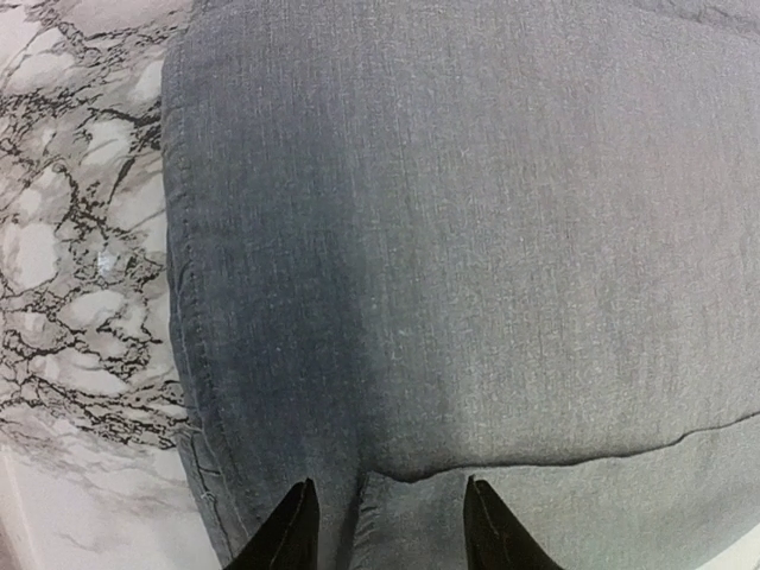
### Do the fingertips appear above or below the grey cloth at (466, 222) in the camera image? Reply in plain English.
The fingertips appear below the grey cloth at (466, 222) in the camera image.

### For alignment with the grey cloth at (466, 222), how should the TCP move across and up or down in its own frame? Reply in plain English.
The alignment correction needed for the grey cloth at (466, 222) in the gripper frame is 0.8 inches right and 2.3 inches up.

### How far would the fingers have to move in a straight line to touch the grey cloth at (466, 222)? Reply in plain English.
The straight-line distance between the gripper tips and the grey cloth at (466, 222) is 3.0 inches.

